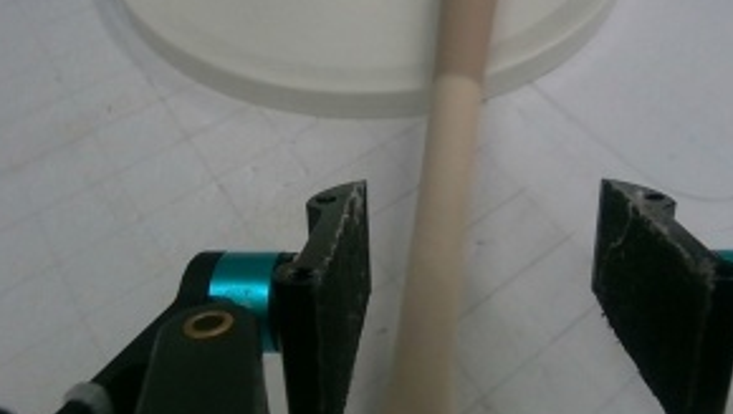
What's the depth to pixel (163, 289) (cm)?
Around 15 centimetres.
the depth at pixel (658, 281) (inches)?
Around 3 inches.
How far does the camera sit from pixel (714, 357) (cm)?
Around 7 centimetres.
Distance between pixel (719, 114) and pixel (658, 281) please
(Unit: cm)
Around 13 centimetres.
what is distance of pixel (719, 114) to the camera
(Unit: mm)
Around 171 millimetres.
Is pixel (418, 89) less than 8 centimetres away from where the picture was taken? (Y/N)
N.
